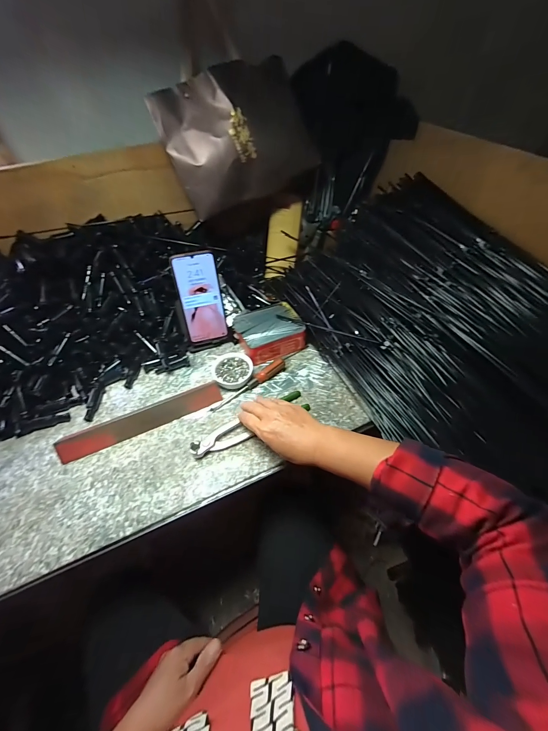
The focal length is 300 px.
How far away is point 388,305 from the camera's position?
54.3 cm

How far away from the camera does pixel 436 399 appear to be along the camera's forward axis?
482mm

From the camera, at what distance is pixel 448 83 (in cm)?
76.2

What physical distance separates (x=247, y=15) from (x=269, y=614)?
1328mm

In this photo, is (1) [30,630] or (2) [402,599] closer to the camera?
(1) [30,630]

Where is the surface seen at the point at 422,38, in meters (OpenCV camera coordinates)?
(0.367, -0.809, 0.746)

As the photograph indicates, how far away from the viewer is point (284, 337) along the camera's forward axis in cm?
57.1

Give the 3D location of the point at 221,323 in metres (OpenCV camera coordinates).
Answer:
(-0.104, -0.083, 0.595)

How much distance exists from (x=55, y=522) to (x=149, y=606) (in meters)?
0.499

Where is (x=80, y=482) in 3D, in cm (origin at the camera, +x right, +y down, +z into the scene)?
(-28.9, 17.4, 44.9)

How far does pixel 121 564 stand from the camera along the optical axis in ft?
2.375

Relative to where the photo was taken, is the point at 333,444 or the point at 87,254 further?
the point at 87,254

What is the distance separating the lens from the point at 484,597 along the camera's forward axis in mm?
235

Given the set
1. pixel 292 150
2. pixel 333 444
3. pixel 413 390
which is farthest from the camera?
pixel 292 150

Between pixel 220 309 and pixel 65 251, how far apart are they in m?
0.335

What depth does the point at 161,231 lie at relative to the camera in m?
0.662

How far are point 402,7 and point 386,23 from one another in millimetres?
42

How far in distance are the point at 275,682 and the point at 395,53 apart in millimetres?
1241

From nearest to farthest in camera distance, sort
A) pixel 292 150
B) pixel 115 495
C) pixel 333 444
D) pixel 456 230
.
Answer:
pixel 333 444
pixel 115 495
pixel 456 230
pixel 292 150

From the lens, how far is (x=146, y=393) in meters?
0.555

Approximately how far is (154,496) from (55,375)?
30.3 cm

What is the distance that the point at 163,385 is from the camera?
0.566 meters

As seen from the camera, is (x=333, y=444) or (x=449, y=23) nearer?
(x=333, y=444)
